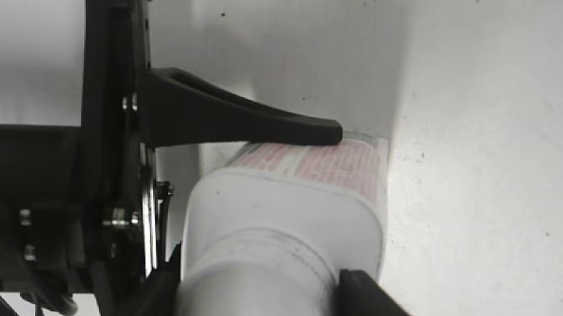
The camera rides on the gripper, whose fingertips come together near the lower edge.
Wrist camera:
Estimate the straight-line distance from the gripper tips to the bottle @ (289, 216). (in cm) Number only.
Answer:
2.5
